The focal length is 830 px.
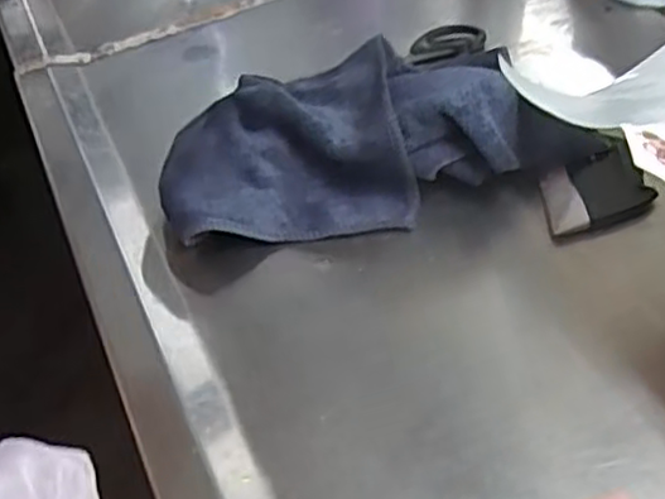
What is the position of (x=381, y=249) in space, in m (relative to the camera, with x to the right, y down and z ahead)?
(0.027, 0.000, 0.447)

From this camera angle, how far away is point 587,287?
0.410m

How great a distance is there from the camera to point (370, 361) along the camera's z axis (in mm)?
390

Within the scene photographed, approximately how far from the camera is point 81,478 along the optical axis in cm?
30.9

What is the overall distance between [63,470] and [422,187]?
24.3cm

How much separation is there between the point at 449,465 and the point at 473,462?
1.0 cm

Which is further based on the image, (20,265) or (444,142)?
(20,265)

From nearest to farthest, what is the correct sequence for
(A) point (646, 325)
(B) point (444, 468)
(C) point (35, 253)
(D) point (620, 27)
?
1. (B) point (444, 468)
2. (A) point (646, 325)
3. (D) point (620, 27)
4. (C) point (35, 253)

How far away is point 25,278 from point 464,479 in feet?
4.743

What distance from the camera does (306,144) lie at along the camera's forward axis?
1.506ft

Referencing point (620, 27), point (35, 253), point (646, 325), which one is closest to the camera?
point (646, 325)

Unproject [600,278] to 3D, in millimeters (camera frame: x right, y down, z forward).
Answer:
(135, 15, 413)

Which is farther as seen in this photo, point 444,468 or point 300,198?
point 300,198

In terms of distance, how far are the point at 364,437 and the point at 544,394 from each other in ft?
0.275

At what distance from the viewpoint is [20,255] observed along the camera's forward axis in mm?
1640

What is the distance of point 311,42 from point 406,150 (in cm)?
21.3

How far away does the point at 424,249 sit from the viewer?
1.447 feet

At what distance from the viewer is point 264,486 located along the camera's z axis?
0.355m

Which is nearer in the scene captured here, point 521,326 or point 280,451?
point 280,451

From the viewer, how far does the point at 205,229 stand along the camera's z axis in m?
0.449

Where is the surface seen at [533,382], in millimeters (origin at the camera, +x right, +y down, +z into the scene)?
(92, 61, 378)

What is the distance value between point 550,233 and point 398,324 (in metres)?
0.098

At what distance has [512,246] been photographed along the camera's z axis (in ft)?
1.434
